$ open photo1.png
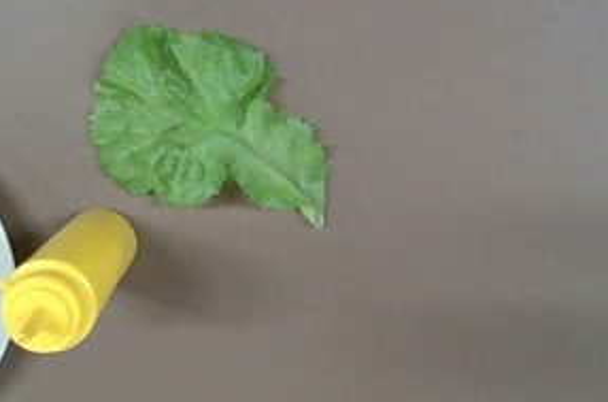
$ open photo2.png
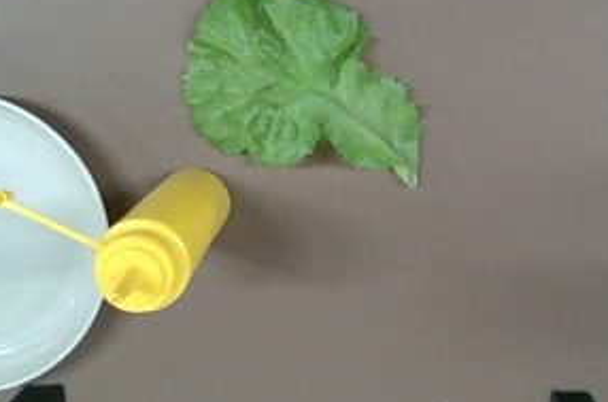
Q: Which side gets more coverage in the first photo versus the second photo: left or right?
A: Right
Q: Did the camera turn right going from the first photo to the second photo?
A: No
